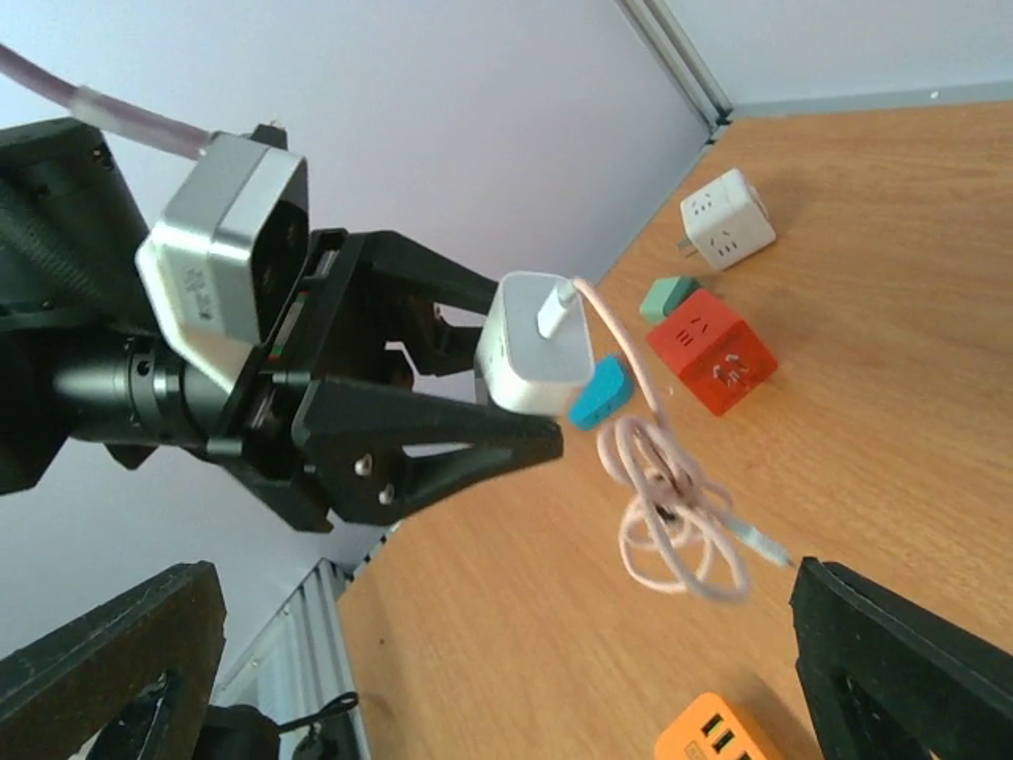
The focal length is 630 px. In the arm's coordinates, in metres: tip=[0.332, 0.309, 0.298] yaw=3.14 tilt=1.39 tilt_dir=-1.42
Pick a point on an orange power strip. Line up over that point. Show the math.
Orange power strip: pixel (713, 729)
Where the gripper would land: below the picture
Offset right in the picture: about -0.081 m
Offset up in the picture: about 0.077 m
Picture right, in the arm's axes = (cos(yaw), sin(yaw)) = (cos(3.14), sin(3.14)) = (-1.000, 0.002)
Picture up, in the arm's axes = (-sin(yaw), cos(yaw)) = (-0.002, -1.000)
Move = offset right * picture right + offset up * picture up = -0.081 * (-1.000, 0.002) + 0.077 * (-0.002, -1.000) = (0.081, -0.077) m
Target = tip + move = (0.332, 0.309) + (0.081, -0.077) = (0.413, 0.232) m
Length of the move = sqrt(0.081^2 + (-0.077)^2) = 0.112 m
Lined up before the move (within 0.02 m)? 0.112 >= 0.02, so no
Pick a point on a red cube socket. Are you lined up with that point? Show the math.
Red cube socket: pixel (708, 347)
Where the gripper would land: below the picture
Offset right in the picture: about -0.004 m
Offset up in the picture: about 0.293 m
Picture right, in the arm's axes = (cos(yaw), sin(yaw)) = (cos(3.14), sin(3.14)) = (-1.000, 0.002)
Picture up, in the arm's axes = (-sin(yaw), cos(yaw)) = (-0.002, -1.000)
Move = offset right * picture right + offset up * picture up = -0.004 * (-1.000, 0.002) + 0.293 * (-0.002, -1.000) = (0.003, -0.293) m
Target = tip + move = (0.332, 0.309) + (0.003, -0.293) = (0.335, 0.016) m
Length of the move = sqrt(0.003^2 + (-0.293)^2) = 0.293 m
Lined up (within 0.02 m)? 0.293 >= 0.02, so no
